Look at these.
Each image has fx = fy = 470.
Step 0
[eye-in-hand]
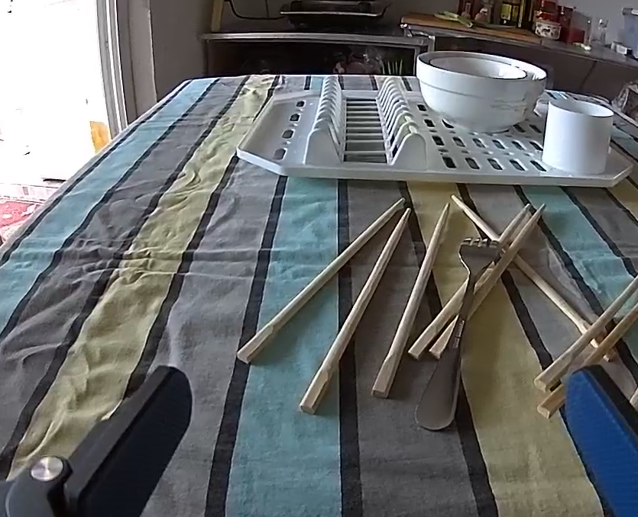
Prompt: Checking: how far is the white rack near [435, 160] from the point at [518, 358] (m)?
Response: Around 0.248 m.

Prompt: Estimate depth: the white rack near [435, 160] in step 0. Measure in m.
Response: Around 0.424 m.

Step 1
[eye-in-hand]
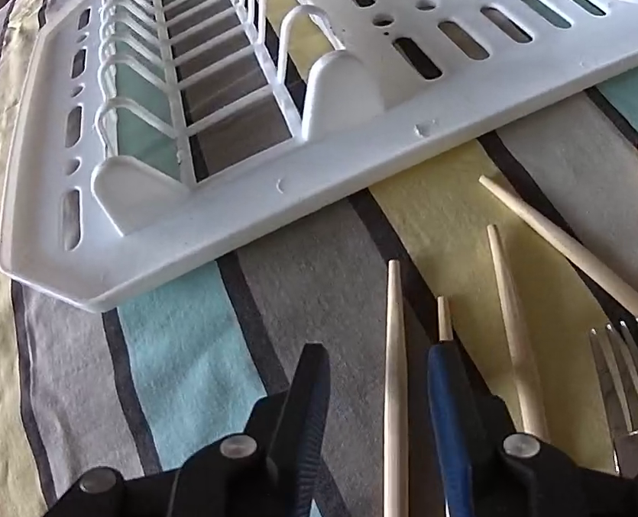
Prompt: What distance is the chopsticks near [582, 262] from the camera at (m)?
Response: Around 0.129 m.

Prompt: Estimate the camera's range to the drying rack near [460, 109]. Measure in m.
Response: Around 0.153 m.

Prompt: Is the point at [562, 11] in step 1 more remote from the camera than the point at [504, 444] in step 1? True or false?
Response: True.

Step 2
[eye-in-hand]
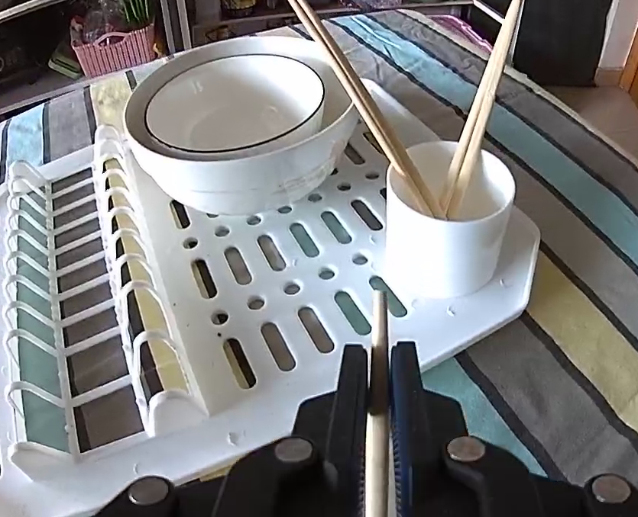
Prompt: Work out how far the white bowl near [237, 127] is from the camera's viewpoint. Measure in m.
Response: Around 0.312 m.

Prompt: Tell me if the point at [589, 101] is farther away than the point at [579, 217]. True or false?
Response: True.

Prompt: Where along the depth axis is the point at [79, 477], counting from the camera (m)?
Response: Around 0.192 m.

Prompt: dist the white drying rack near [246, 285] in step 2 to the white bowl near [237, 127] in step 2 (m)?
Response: Around 0.112 m.

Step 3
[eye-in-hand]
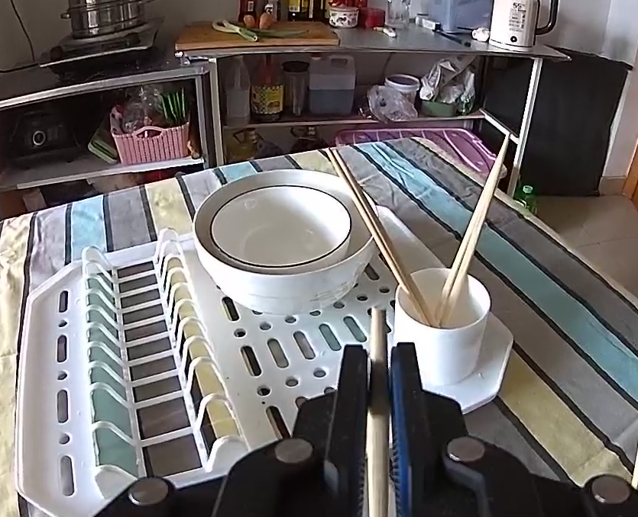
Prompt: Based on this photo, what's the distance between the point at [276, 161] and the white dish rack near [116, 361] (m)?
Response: Around 0.374 m.

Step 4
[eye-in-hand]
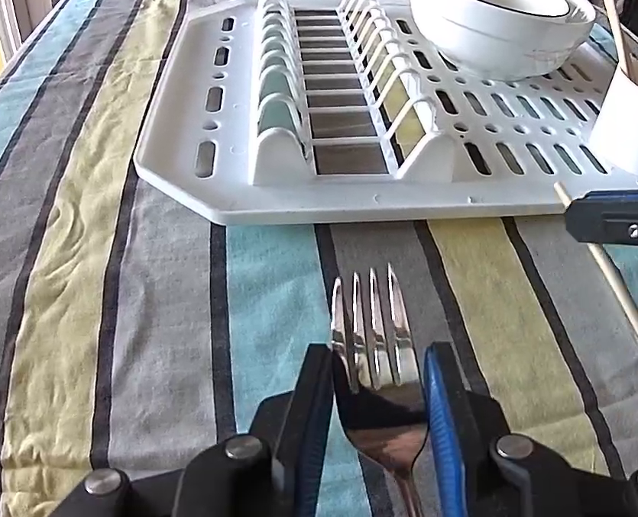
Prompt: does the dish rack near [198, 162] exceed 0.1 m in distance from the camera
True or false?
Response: True.

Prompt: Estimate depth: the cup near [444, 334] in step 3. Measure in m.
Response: Around 0.297 m.

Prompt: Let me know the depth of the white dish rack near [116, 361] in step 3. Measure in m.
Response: Around 0.344 m.

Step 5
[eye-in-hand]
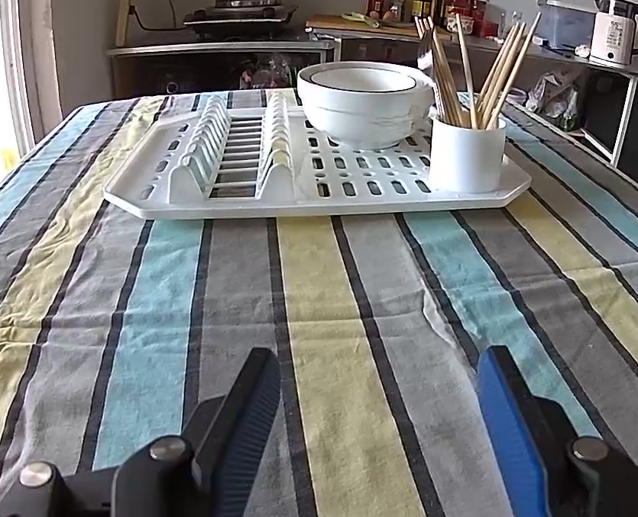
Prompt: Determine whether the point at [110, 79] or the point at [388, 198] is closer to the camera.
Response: The point at [388, 198].

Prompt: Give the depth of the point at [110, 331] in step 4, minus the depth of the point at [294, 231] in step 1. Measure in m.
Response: 0.030 m.

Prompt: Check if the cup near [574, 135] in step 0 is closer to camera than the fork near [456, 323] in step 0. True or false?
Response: False.

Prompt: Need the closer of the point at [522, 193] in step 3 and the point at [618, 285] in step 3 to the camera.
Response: The point at [618, 285] in step 3.

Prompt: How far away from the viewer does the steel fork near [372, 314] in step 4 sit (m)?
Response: Around 0.132 m.

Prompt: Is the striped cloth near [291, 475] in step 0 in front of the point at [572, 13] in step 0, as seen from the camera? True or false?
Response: True.

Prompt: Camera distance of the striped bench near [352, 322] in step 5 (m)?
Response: Around 0.276 m.

